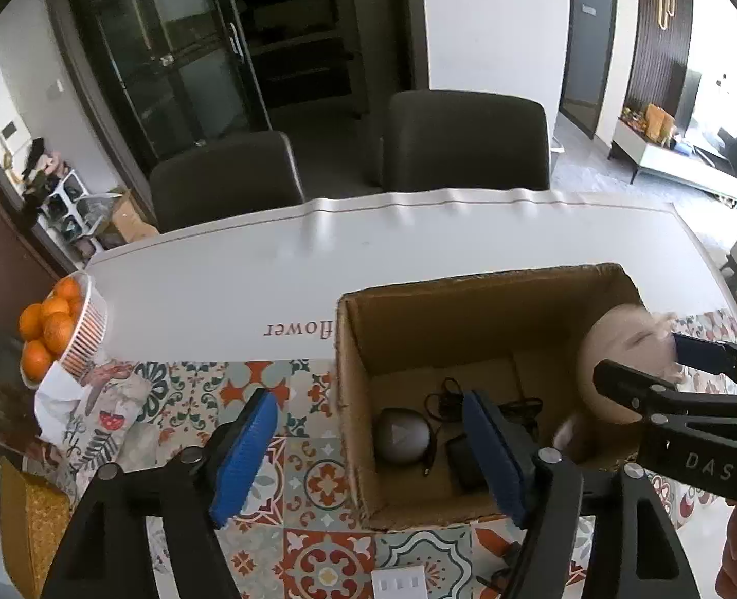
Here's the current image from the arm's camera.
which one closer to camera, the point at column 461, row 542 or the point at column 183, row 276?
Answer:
The point at column 461, row 542
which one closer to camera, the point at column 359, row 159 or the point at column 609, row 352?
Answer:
The point at column 609, row 352
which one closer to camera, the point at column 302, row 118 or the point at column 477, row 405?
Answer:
The point at column 477, row 405
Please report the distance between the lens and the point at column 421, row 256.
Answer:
0.436m
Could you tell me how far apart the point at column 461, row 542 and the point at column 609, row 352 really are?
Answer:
0.225m
